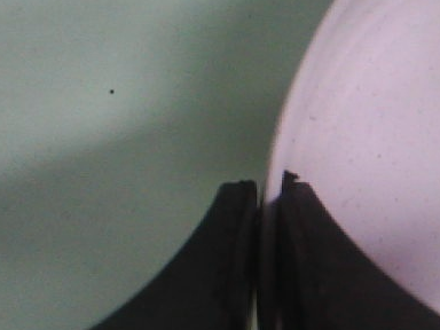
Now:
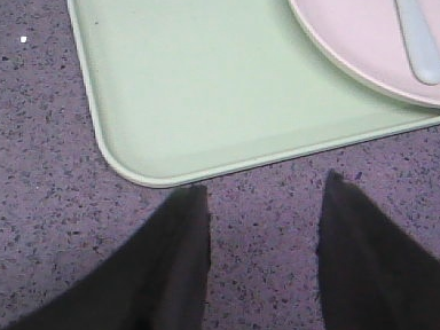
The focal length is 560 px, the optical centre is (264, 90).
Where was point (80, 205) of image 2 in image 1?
out of view
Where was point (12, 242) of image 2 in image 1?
out of view
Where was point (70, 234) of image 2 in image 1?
out of view
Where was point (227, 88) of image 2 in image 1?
out of view
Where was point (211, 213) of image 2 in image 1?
out of view
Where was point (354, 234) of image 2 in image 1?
on the gripper
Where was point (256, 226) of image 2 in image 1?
out of view
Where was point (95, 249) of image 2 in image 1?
out of view
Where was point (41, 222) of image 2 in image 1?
out of view
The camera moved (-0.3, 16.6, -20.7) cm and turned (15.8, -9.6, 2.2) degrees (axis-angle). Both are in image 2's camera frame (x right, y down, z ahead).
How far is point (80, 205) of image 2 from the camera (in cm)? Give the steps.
In image 1: out of view, so can't triangulate
Depth by eye ~ 28.9 cm
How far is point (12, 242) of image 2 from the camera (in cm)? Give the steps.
In image 1: out of view, so can't triangulate
Depth by eye ~ 27.3 cm
